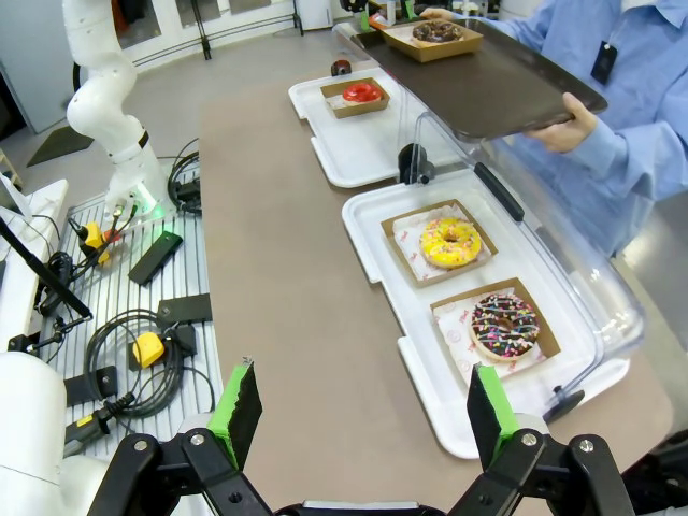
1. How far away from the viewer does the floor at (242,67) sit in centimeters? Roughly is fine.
Around 317 cm
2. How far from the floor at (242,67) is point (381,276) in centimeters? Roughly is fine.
Around 335 cm
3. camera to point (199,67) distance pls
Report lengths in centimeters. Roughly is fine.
Around 333 cm
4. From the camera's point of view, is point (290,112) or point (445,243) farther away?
Point (290,112)
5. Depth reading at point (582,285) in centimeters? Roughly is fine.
Around 33 cm
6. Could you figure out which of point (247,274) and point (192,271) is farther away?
Point (192,271)
